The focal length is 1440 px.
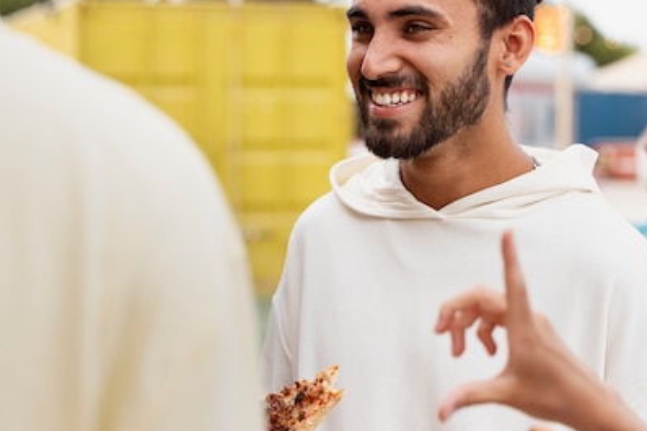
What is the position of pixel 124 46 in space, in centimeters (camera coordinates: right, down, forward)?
(-183, -156, 1338)

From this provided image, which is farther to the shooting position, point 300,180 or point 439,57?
point 300,180

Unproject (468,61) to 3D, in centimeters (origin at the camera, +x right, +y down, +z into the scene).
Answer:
(29, -31, 291)

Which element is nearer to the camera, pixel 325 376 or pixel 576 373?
pixel 576 373

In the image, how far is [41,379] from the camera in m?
1.14

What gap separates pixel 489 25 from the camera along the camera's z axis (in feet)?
9.75

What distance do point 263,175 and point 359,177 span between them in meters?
10.7

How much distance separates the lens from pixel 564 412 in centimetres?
171

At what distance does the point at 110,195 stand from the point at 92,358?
130mm

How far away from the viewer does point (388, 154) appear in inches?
112

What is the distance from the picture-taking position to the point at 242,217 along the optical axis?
13.9 metres

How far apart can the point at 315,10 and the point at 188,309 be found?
41.3 feet

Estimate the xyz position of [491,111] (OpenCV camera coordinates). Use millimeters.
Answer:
(340, -209, 2914)

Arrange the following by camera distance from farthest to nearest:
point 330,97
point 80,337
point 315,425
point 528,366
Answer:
point 330,97
point 315,425
point 528,366
point 80,337

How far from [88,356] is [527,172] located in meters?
1.89

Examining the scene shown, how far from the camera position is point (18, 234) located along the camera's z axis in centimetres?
113

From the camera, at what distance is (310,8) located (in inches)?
534

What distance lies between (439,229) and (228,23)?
429 inches

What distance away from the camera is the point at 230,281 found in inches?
46.5

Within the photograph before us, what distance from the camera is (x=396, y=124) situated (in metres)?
2.85

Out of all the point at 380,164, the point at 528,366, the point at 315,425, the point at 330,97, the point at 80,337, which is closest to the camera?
the point at 80,337

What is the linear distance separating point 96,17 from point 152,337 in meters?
12.5
